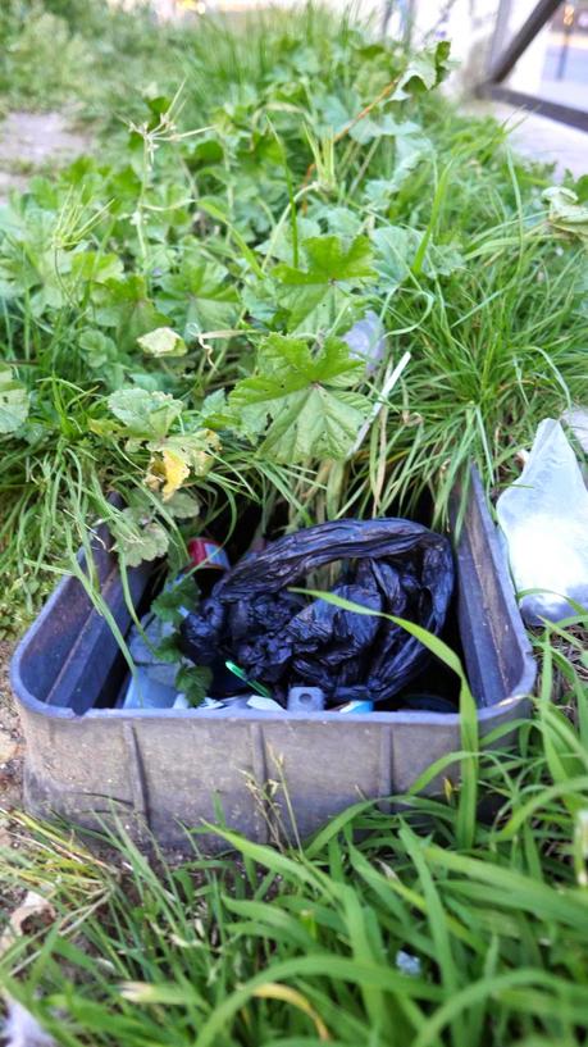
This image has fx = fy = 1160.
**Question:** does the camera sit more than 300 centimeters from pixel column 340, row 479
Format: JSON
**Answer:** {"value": false}

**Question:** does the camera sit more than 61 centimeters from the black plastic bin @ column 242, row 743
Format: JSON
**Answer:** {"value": true}

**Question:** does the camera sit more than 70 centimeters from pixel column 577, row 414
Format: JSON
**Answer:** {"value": true}

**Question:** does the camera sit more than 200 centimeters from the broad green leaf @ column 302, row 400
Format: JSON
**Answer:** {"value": false}

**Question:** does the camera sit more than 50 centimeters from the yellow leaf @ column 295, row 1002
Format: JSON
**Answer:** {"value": true}

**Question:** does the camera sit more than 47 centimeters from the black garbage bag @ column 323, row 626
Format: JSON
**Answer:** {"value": true}

